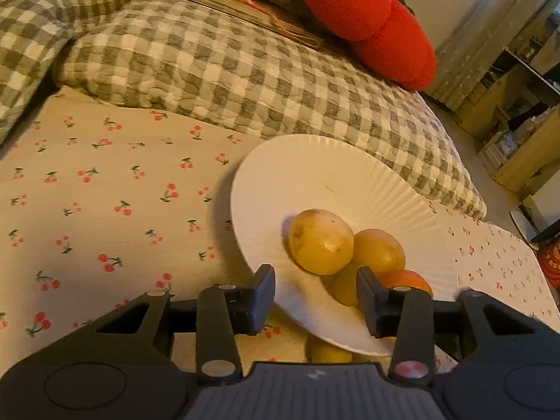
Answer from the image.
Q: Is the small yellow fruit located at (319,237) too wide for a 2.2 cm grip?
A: yes
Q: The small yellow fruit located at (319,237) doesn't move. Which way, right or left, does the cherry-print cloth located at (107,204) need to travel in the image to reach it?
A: right
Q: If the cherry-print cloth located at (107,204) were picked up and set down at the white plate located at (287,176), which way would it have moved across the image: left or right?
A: right
